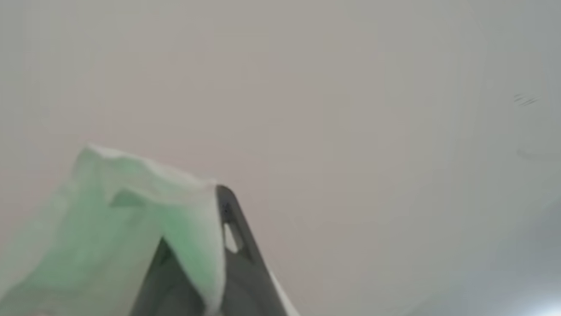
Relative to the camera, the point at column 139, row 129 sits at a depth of 0.26 metres.
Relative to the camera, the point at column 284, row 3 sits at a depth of 0.26 metres.
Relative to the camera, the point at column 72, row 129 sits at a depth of 0.23 metres.
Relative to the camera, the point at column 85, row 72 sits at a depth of 0.22 metres.
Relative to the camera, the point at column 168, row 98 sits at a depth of 0.25 metres.
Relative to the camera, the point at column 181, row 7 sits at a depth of 0.23 metres.
